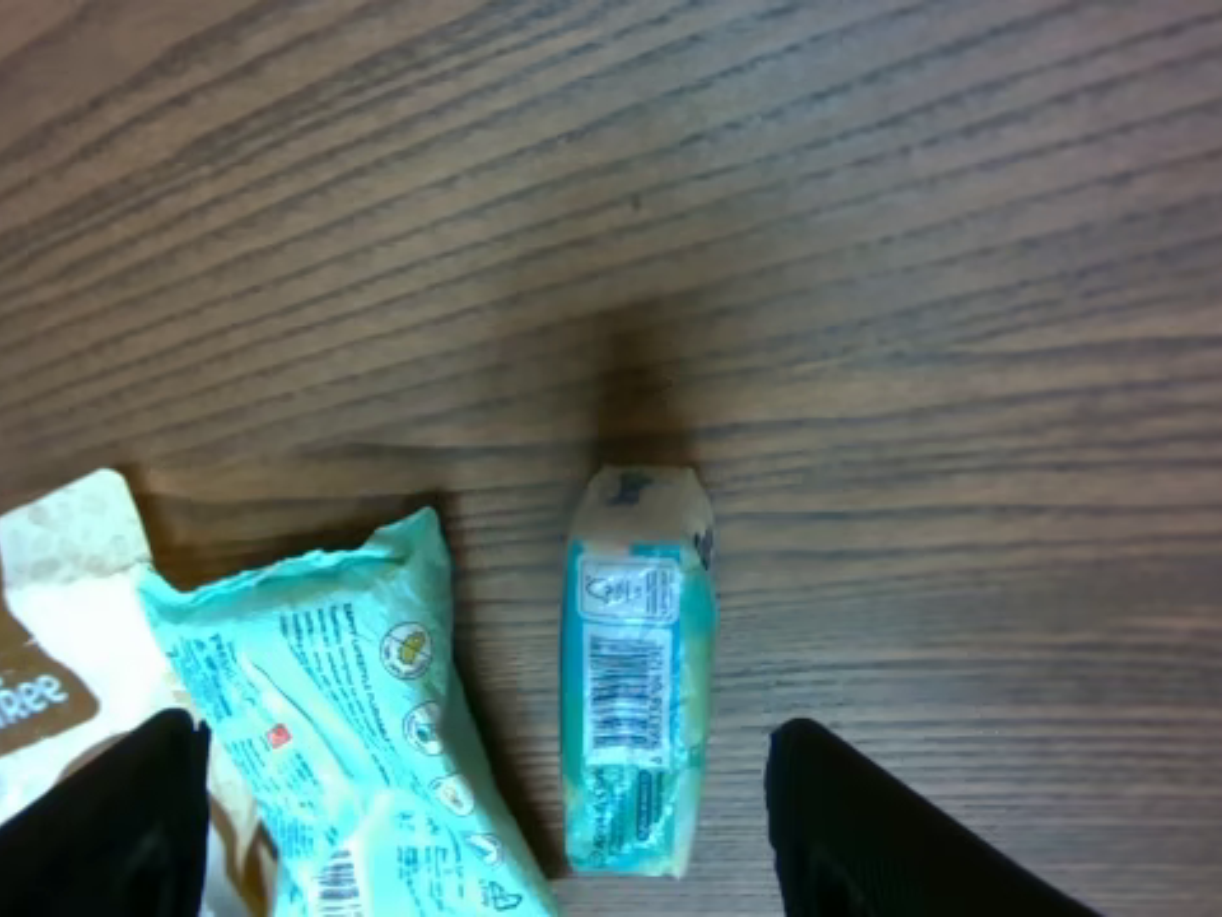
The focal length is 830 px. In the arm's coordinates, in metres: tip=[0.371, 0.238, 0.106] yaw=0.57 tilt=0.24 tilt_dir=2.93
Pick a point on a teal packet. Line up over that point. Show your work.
Teal packet: at (637, 607)
Going straight down, the gripper lands at: (565, 565)
Gap right in the image ~ 0.014 m
Gap up in the image ~ -0.006 m
Image right, in the arm's axes = (cos(yaw), sin(yaw)) = (cos(0.57), sin(0.57)) = (0.842, 0.540)
Image up, in the arm's axes = (-sin(yaw), cos(yaw)) = (-0.540, 0.842)
Move = gap right * image right + gap up * image up = 0.014 * (0.842, 0.540) + (-0.006) * (-0.540, 0.842) = (0.015, 0.003) m
New position = tip + move = (0.371, 0.238) + (0.015, 0.003) = (0.386, 0.241) m
Distance to move = sqrt(0.015**2 + 0.003**2) = 0.015 m
Lined up to begin with (within 0.02 m)? 0.015 < 0.02, so yes
